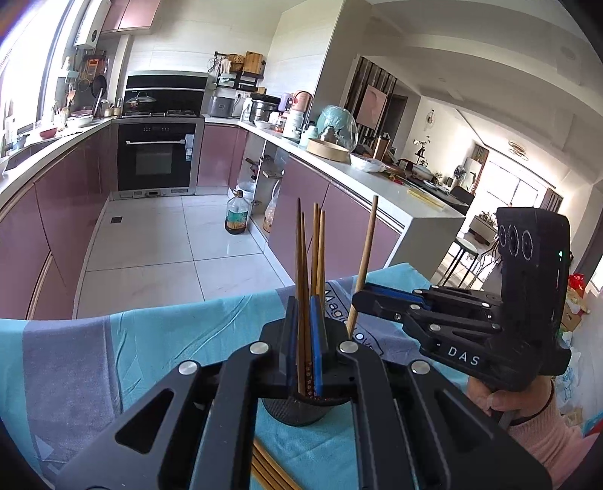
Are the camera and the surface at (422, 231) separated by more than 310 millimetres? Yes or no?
yes
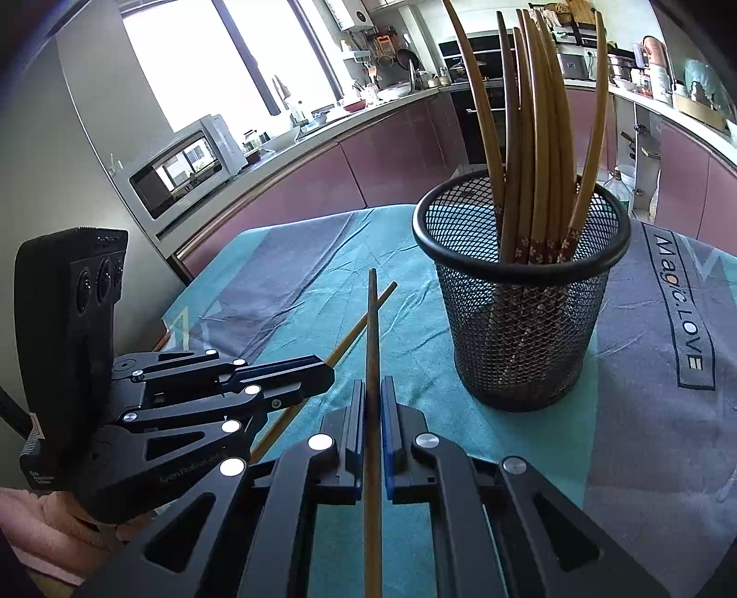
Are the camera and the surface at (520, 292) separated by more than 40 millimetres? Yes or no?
yes
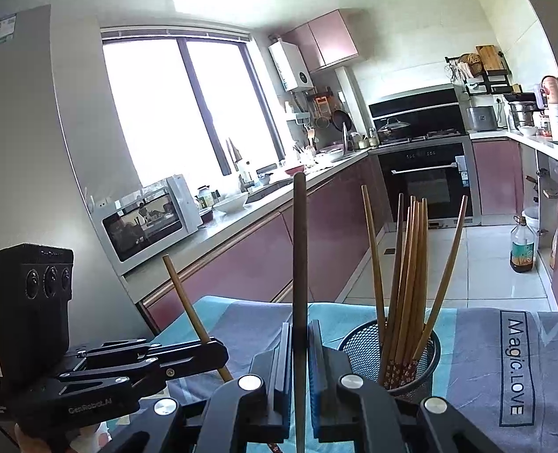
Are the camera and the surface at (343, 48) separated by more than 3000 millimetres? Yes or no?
no
